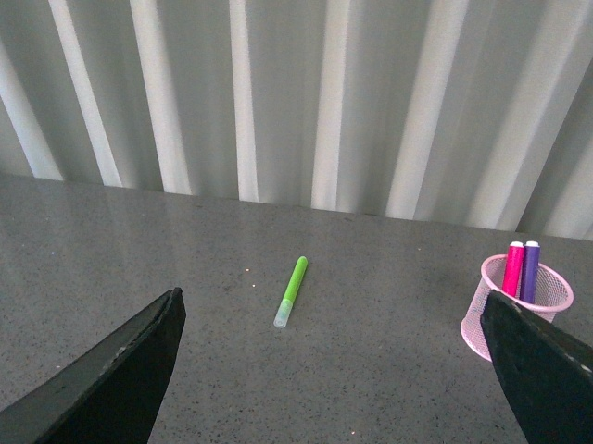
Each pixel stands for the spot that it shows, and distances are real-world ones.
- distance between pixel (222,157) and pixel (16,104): 0.384 m
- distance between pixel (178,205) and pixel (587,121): 0.710 m
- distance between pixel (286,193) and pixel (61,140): 0.466 m
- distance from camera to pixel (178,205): 0.701 m
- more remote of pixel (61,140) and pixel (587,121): pixel (61,140)
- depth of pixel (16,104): 0.670 m
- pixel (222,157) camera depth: 0.720 m
